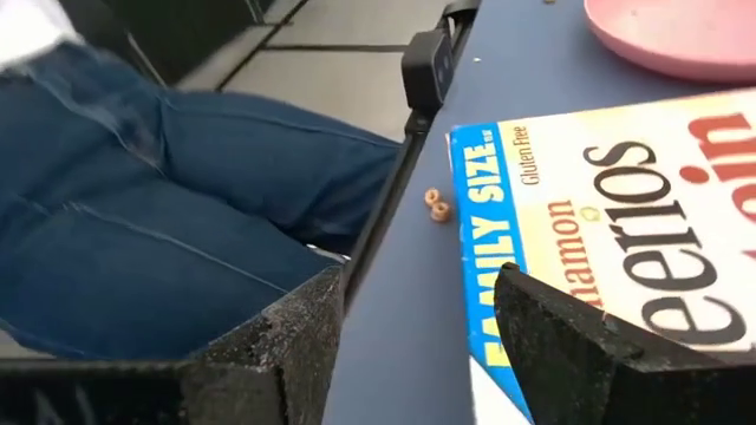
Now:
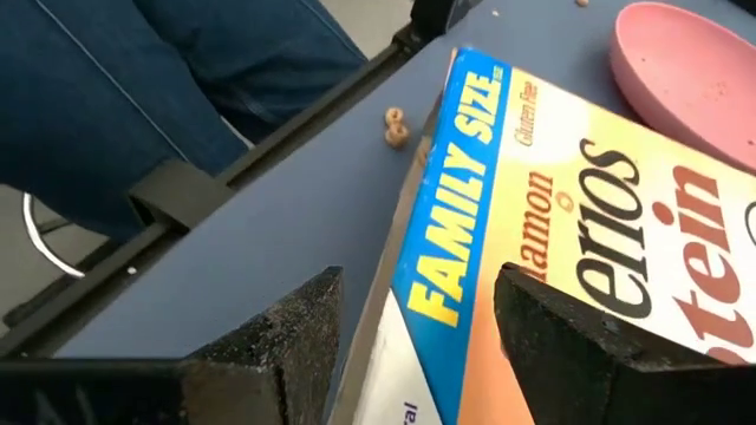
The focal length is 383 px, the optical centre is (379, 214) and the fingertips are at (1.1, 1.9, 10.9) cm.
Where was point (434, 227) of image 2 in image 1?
[484, 292]
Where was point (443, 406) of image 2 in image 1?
out of view
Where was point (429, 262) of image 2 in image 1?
[493, 323]
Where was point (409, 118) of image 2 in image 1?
[444, 194]
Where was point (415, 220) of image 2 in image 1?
[468, 293]
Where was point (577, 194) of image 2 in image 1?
[598, 201]
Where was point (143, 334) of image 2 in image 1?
out of view
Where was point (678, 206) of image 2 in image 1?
[708, 159]
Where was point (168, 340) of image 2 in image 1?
out of view
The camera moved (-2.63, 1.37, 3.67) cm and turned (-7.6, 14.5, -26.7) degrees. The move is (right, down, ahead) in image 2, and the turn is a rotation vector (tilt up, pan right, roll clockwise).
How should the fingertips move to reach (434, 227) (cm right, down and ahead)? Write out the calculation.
Same point in image 1: (484, 292)
Lens distortion: small
With the camera's turn undone = (484, 292) rotated by (7.6, -14.5, 26.7) degrees = (354, 256)
Disparity in x = 354 - 434 = -80 px
Pixels from centre = 354 - 379 = -25 px
Depth = (focal length * move right - pixels from centre * move ahead) / disparity = (383 * (-2.63) - (-25) * 3.67) / (-80) = (-1007.29 - (-91.75)) / (-80) = -915.54 / (-80) = 11.4 cm
Right of the camera = (x - centre x) * depth / focal length = (434 - 379) * 11.4 / 383 = 1.6 cm
Down from the camera = (y - centre y) * depth / focal length = (227 - 214) * 11.4 / 383 = 0.4 cm
Offset = (right, down, depth) - fingertips = (1.6, 0.4, 11.4) - (1.1, 1.9, 10.9) = (0.5, -1.5, 0.5) cm
Is that point where the fingertips would close? maybe
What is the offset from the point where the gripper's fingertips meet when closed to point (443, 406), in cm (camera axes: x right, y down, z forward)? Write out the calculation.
Same point in image 1: out of view, so can't triangulate
Estimated depth ≈ 9.5 cm
Right of the camera = (x - centre x) * depth / focal length = (443 - 379) * 9.5 / 383 = 1.6 cm
Down from the camera = (y - centre y) * depth / focal length = (406 - 214) * 9.5 / 383 = 4.8 cm
Offset = (right, down, depth) - fingertips = (1.6, 4.8, 9.5) - (1.1, 1.9, 10.9) = (0.5, 2.9, -1.4) cm
Is that point where the fingertips would close? no
